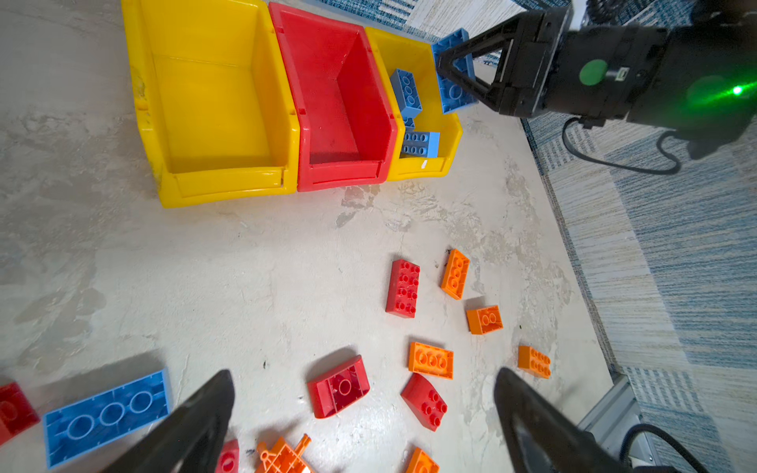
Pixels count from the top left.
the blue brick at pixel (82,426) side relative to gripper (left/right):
left
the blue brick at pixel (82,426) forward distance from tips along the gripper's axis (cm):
4
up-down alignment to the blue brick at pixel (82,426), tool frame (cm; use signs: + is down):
10
